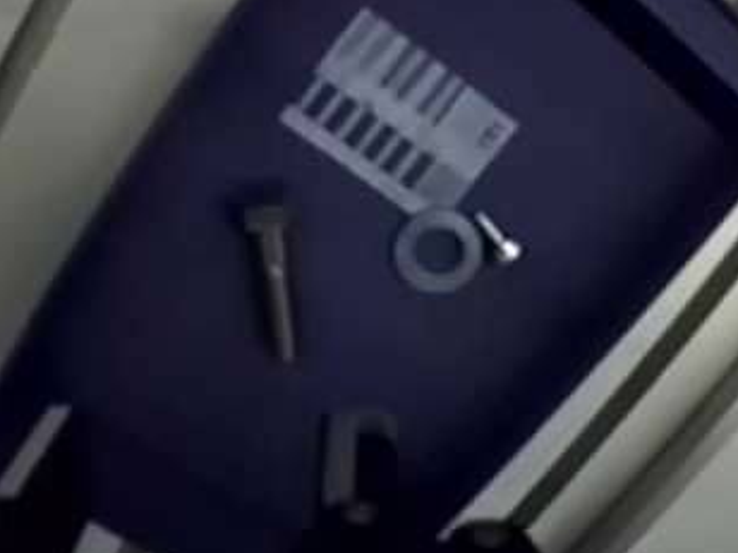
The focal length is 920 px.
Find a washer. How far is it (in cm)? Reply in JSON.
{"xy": [437, 219], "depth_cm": 23.6}
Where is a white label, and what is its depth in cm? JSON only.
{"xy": [391, 113], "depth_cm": 22.6}
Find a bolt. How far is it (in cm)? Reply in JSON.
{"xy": [504, 247], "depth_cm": 23.7}
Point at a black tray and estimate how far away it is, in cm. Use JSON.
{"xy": [638, 101], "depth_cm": 22.7}
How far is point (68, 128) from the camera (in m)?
0.228
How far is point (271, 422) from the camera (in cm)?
26.2
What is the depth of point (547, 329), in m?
0.253
